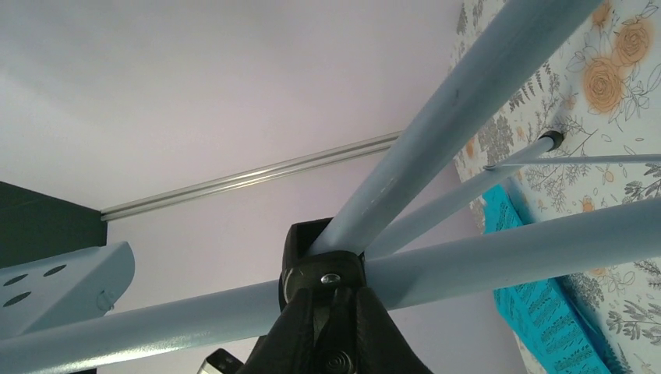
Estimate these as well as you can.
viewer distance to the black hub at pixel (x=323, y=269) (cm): 10
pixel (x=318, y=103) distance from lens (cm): 66
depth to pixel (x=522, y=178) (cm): 44
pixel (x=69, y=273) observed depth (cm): 30
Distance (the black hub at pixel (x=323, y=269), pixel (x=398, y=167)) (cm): 4
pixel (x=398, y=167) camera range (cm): 8
